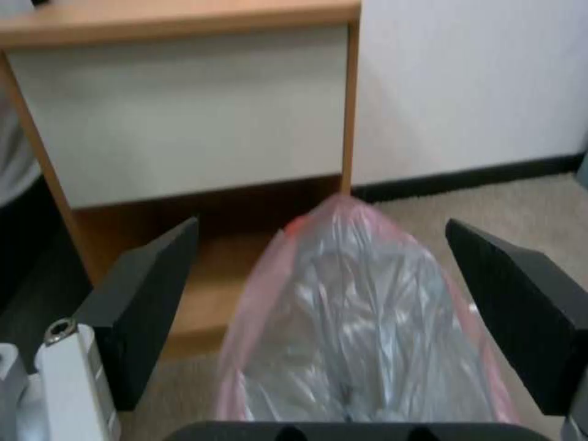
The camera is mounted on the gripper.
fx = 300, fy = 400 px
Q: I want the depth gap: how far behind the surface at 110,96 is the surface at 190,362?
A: 21.7 centimetres
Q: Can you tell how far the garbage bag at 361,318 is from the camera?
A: 24.5 centimetres
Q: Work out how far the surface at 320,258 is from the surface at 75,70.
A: 29.5 centimetres
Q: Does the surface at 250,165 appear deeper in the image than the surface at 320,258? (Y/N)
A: Y
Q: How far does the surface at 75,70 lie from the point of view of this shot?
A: 31.1 centimetres
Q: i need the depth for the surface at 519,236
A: 75.5 centimetres
